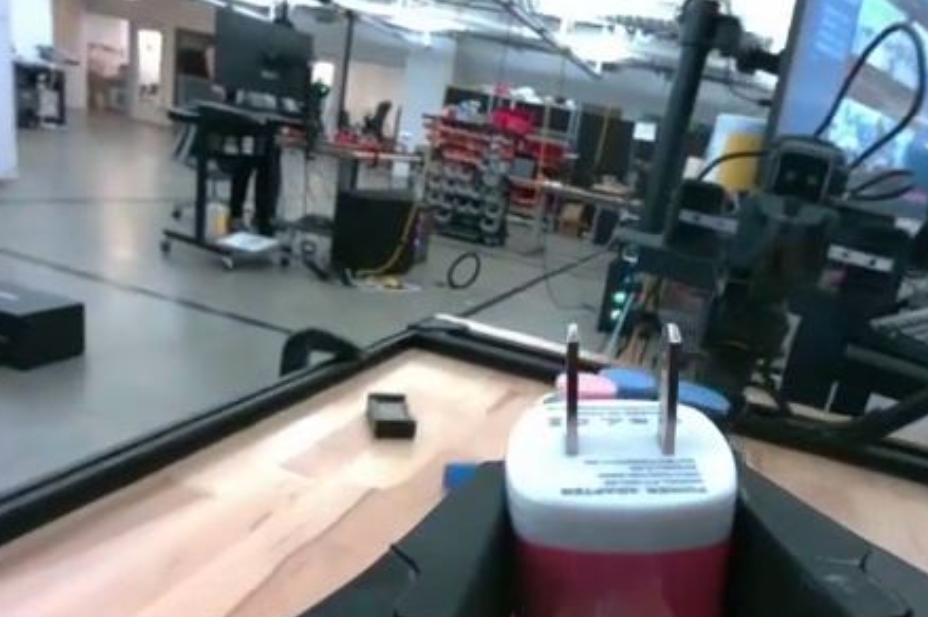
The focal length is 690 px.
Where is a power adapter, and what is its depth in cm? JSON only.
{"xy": [620, 465], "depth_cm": 8.7}
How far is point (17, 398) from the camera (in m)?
2.227
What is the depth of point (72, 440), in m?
2.040
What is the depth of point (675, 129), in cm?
118.6
